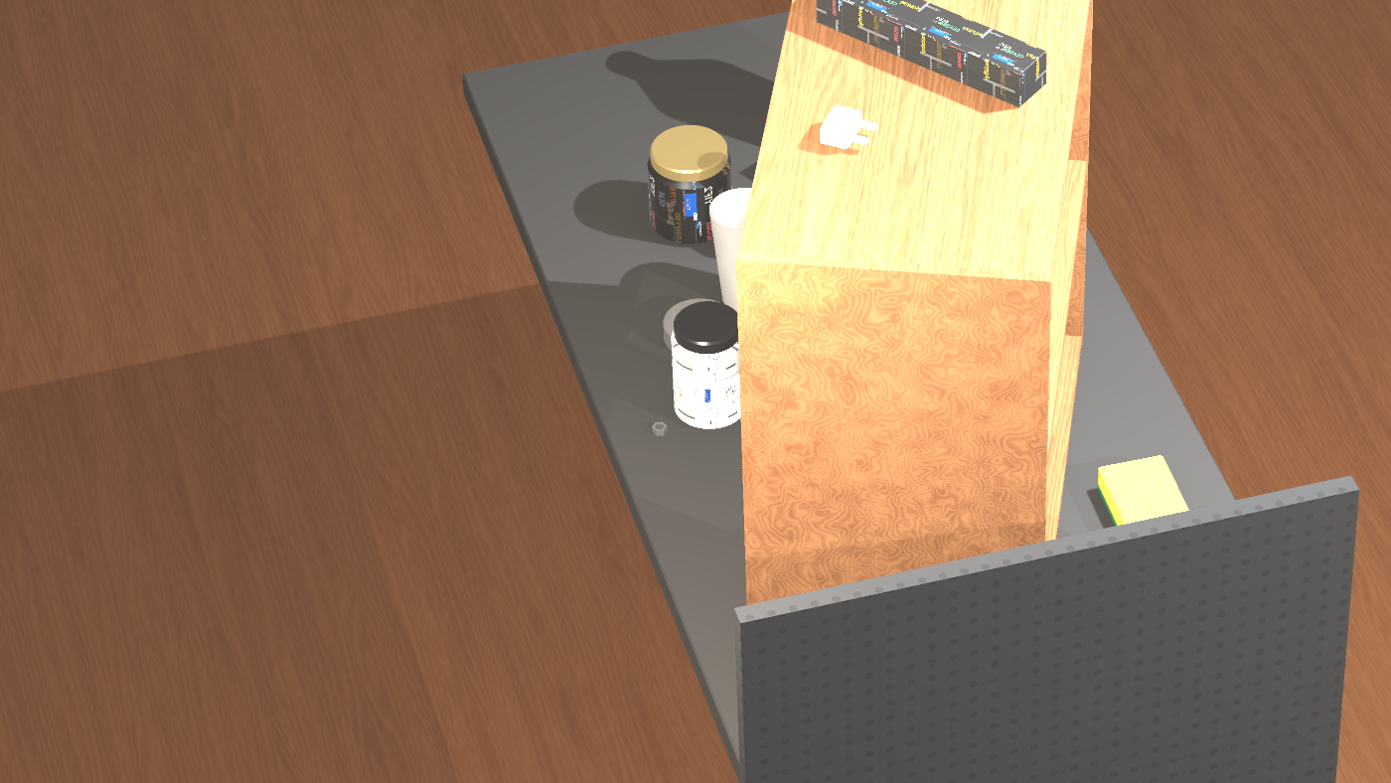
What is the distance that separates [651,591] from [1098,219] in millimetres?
909

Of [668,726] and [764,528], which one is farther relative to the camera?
[668,726]

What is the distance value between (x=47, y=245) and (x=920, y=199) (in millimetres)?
2373

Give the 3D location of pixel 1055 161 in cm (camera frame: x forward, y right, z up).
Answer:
(432.2, 32.2, 20.6)

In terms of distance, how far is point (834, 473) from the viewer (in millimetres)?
4380

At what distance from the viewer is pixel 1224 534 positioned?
14.125ft

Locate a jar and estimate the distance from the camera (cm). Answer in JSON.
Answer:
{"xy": [706, 365], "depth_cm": 469.2}

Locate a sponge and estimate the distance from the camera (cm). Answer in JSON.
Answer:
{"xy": [1140, 490], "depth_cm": 462.6}

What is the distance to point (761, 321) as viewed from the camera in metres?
4.273

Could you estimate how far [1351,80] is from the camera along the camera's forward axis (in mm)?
6594

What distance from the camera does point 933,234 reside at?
13.940 ft

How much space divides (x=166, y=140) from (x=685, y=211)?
5.880ft

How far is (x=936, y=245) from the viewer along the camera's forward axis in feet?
13.903

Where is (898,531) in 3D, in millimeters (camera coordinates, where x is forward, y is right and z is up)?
(4415, 185, -127)

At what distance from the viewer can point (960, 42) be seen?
4395 millimetres

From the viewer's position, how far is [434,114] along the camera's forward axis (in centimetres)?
659.8

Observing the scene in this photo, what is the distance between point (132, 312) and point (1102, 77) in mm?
1368

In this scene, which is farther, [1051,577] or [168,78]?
[168,78]
